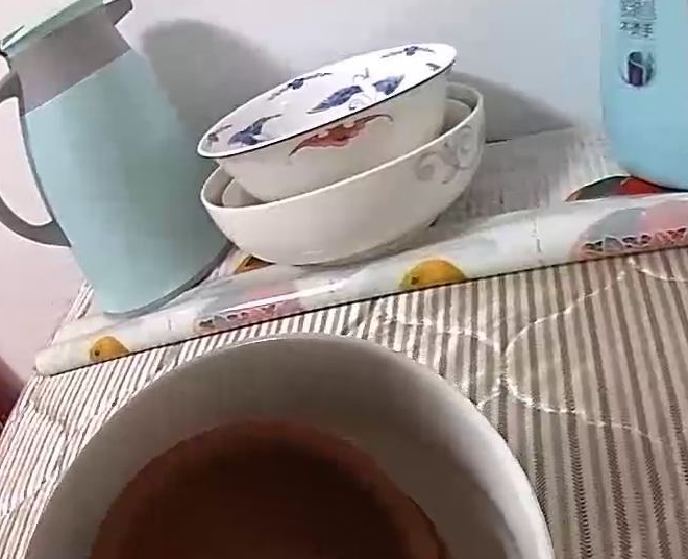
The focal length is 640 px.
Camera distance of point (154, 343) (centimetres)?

44.3 centimetres

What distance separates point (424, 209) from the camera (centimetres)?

37.8 centimetres

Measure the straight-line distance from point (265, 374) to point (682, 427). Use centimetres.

19.6 centimetres

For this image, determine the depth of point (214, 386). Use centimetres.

14.7 centimetres

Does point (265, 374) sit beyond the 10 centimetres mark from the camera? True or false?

True

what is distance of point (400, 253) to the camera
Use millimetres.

391 millimetres

